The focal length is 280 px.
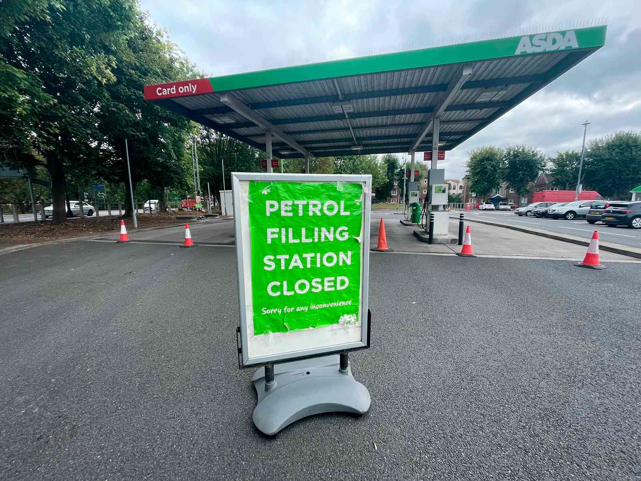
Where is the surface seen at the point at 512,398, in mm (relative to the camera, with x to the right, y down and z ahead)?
(1477, 1215, 2117)

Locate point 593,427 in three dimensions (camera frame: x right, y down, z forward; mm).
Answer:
(1814, 1245, 1830)

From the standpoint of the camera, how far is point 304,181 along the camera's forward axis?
1852mm

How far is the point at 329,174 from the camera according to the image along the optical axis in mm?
1812

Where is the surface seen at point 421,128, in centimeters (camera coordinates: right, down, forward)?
(453, -504, 1234)

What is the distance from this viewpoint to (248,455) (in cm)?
166

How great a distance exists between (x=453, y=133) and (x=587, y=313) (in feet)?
37.1

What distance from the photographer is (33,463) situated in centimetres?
160

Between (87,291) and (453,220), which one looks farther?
(453,220)

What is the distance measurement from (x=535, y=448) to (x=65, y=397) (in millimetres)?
3333

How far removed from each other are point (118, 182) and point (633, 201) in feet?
98.6

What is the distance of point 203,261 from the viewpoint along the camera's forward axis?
6.70 meters

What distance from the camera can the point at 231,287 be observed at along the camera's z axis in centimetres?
468

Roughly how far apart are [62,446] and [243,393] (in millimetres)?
1100

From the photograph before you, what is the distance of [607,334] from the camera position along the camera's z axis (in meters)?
3.11

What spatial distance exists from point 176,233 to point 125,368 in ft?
34.8

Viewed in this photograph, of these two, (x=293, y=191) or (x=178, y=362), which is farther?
(x=178, y=362)

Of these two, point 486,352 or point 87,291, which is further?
point 87,291

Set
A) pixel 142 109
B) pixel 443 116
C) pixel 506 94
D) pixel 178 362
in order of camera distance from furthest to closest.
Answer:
pixel 142 109, pixel 443 116, pixel 506 94, pixel 178 362

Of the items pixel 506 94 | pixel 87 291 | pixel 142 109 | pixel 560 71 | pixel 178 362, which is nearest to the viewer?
pixel 178 362

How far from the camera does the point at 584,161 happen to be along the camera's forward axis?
41.3m

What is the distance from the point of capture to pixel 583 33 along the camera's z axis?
17.1ft

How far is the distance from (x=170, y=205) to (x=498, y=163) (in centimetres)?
5401
